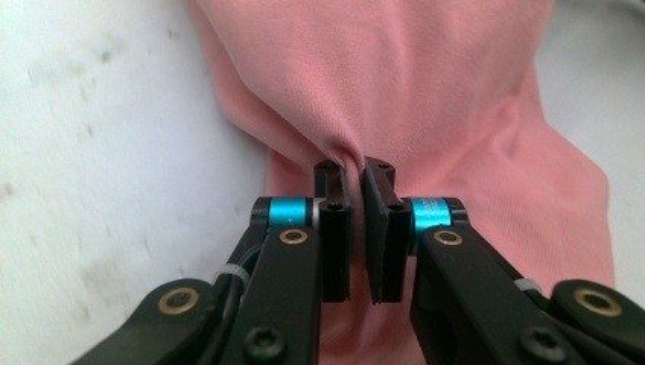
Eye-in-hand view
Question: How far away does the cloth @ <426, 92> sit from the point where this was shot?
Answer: approx. 0.132 metres

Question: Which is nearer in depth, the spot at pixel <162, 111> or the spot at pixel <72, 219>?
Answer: the spot at pixel <72, 219>

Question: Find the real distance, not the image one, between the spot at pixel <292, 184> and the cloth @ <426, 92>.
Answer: approx. 0.066 metres

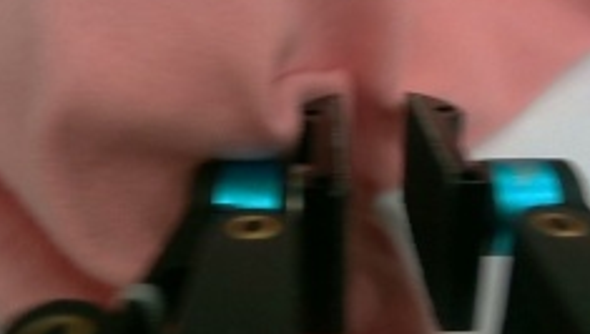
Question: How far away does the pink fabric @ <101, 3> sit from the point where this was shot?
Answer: approx. 0.081 metres

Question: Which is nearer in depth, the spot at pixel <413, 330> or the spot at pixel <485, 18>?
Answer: the spot at pixel <413, 330>

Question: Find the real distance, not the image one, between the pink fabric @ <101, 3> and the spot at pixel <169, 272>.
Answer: approx. 0.041 metres

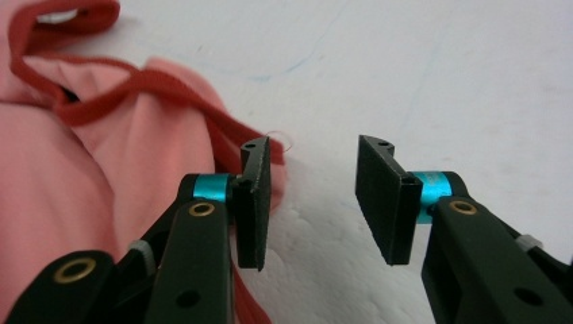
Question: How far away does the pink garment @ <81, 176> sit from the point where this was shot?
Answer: approx. 0.127 metres

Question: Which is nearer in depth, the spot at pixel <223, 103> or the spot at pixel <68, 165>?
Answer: the spot at pixel <68, 165>

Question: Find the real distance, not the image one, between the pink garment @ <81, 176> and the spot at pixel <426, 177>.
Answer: approx. 0.136 metres

